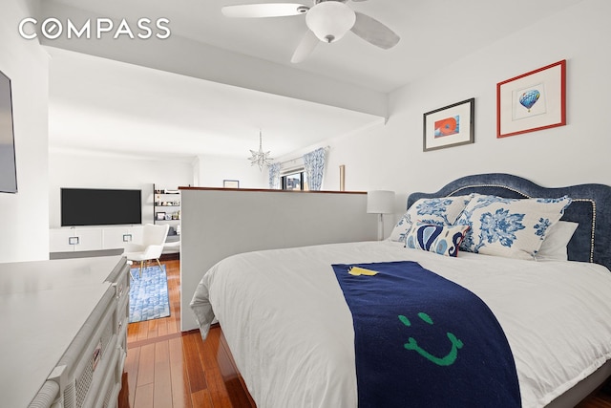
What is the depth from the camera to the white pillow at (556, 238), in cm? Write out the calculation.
Edges: (563, 220), (550, 261)
Physical size across the line of sight: about 27.8 cm
Size in the image = sqrt((563 - 550)^2 + (261 - 220)^2) = 43 px
Focal length: about 270 px
Depth = focal length * physical size / size in the image = 270 * 27.8 / 43 = 174.6 cm
